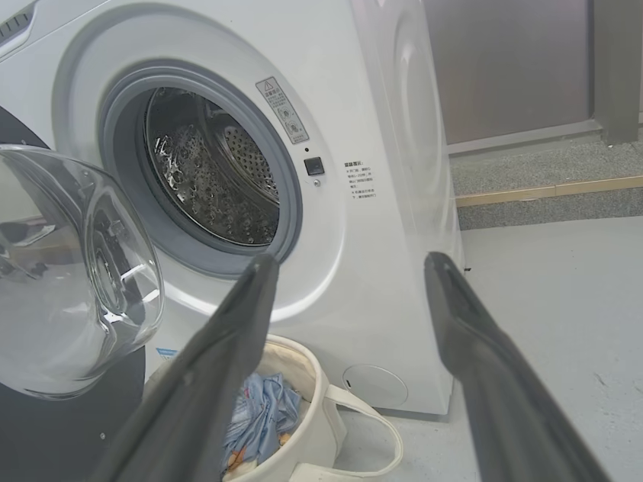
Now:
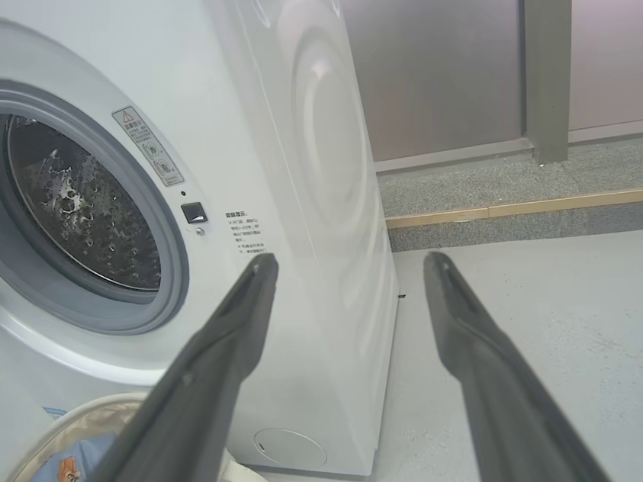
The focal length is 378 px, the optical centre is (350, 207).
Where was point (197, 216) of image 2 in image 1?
[317, 169]
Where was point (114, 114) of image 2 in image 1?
[257, 84]
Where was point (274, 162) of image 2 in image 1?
[385, 120]
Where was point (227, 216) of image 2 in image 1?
[346, 165]
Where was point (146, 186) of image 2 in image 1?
[276, 144]
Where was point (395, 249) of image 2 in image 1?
[461, 227]
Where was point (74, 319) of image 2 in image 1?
[199, 264]
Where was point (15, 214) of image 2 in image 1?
[151, 177]
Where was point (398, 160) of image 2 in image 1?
[461, 144]
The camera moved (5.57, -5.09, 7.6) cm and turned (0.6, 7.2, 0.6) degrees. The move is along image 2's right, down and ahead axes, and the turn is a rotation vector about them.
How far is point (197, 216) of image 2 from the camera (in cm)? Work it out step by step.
Same point in image 1: (317, 169)
Lens distortion: small
Corrected for the turn = (317, 169) rotated by (-0.6, -7.2, -0.6) degrees = (268, 173)
Disparity in x = 268 - 197 = 71 px
Pixels from centre = 268 - 350 = -82 px
Depth = (focal length * move right - pixels from centre * move ahead) / disparity = (378 * 5.57 - (-82) * 7.6) / 71 = (2105.46 - (-623.2)) / 71 = 2728.66 / 71 = 38.4 cm
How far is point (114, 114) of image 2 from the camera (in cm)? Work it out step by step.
Same point in image 1: (257, 84)
Lens distortion: small
Corrected for the turn = (257, 84) rotated by (-0.6, -7.2, -0.6) degrees = (204, 85)
Disparity in x = 204 - 114 = 90 px
Pixels from centre = 204 - 350 = -146 px
Depth = (focal length * move right - pixels from centre * move ahead) / disparity = (378 * 5.57 - (-146) * 7.6) / 90 = (2105.46 - (-1109.6)) / 90 = 3215.06 / 90 = 35.7 cm
